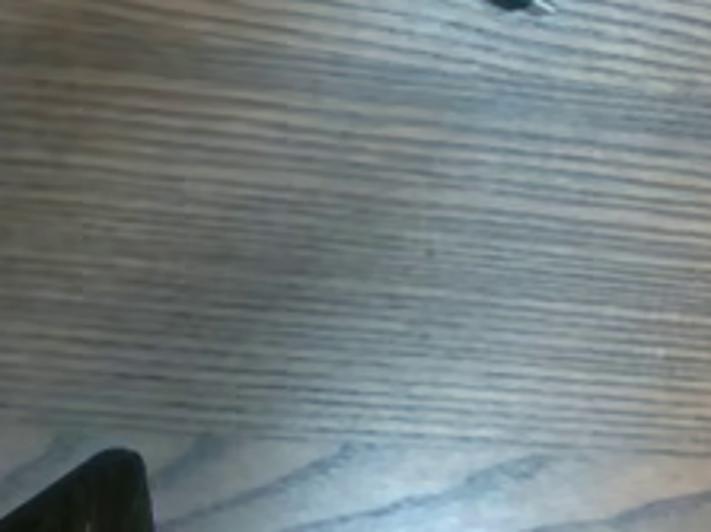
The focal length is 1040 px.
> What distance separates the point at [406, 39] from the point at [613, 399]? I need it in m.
0.102 m
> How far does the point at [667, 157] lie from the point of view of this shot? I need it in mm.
235 mm
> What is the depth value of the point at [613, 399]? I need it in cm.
25.3 cm
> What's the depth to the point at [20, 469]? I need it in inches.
9.9 in
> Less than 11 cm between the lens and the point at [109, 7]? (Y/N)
N
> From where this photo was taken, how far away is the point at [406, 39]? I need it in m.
0.224 m
